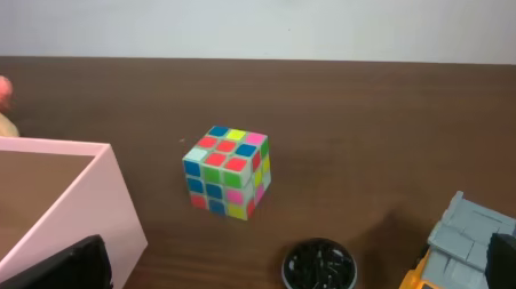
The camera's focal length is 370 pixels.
In gripper coordinates, how is the yellow toy truck at (x=453, y=278) offset from the fingertips?
Answer: 88 mm to the right, 88 mm down and 73 mm forward
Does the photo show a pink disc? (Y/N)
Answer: N
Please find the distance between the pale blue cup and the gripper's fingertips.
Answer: not visible
